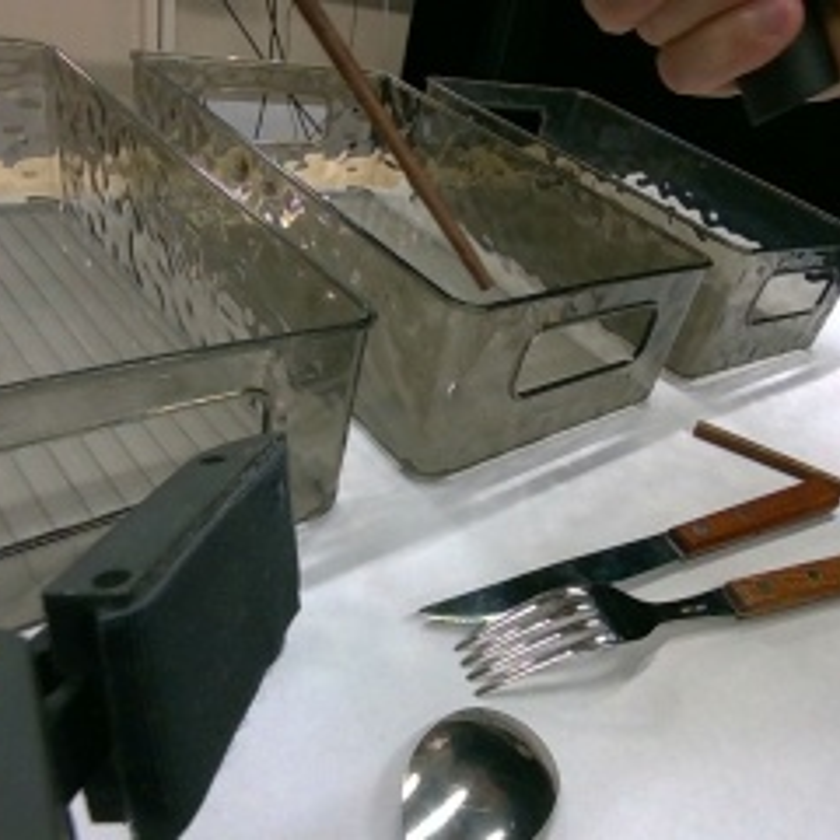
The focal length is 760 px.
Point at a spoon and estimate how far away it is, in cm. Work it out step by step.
Pixel: (481, 771)
Edges: (407, 773), (554, 773)
Size in pixels = 554 − 407 = 147 px
Actual size ≈ 3.8 cm
Distance from the camera = focal length × actual size / size in pixels = 760 × 3.8 / 147 = 19.6 cm
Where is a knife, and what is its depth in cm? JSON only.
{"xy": [806, 498], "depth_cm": 32.9}
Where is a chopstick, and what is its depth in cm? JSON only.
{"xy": [708, 432], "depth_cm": 36.4}
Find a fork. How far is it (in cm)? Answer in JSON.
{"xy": [568, 621], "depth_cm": 23.2}
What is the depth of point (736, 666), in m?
0.25
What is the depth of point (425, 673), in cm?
21.7
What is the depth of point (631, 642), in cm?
24.8
